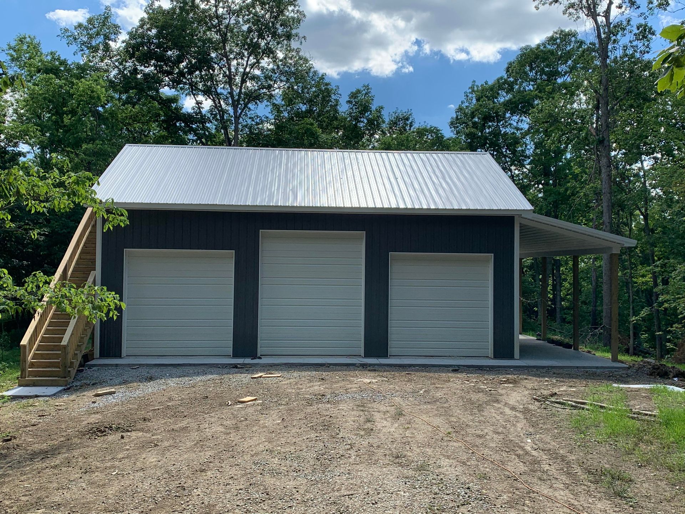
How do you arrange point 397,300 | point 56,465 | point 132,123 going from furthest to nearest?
point 132,123 → point 397,300 → point 56,465

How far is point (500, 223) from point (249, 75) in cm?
1979

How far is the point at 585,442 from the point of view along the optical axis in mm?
4648

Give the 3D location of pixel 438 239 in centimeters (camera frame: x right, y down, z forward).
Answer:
(191, -35, 1017)

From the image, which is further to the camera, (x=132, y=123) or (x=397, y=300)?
(x=132, y=123)

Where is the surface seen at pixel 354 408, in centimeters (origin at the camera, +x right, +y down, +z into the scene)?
(13, 172, 581)

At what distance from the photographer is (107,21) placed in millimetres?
24359

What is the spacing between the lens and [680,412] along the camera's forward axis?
514 cm

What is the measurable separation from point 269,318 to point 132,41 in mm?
20233

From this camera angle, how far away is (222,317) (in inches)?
394

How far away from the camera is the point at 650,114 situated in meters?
18.1

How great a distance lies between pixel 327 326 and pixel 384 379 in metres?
2.68

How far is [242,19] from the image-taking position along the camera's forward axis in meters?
25.9

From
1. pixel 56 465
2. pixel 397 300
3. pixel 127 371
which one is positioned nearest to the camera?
pixel 56 465

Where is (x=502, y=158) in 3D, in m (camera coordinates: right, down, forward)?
(8.17, -5.02, 26.17)

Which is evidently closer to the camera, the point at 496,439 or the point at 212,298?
the point at 496,439

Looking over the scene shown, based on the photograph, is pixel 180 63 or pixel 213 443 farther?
pixel 180 63

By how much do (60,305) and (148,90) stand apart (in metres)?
22.0

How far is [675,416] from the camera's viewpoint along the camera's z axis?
5.01m

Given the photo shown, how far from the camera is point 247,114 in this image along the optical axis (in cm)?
2633

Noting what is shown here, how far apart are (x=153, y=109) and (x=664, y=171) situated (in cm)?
2144

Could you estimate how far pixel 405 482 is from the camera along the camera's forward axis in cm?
372

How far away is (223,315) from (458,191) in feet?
17.9
